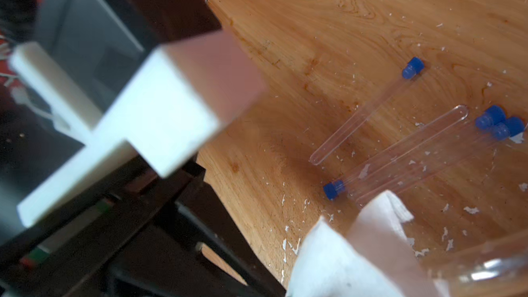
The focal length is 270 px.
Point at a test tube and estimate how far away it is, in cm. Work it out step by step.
Position in the image: (415, 66)
Edge pixels: (312, 163), (421, 61)
Size in pixels = √((421 − 312)² + (163 − 61)²) = 149 px
True size ≈ 16.4 cm
Distance = focal length × true size / size in pixels = 270 × 16.4 / 149 = 29.7 cm
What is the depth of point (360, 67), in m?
0.343
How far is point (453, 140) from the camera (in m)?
0.263
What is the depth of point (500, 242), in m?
0.223
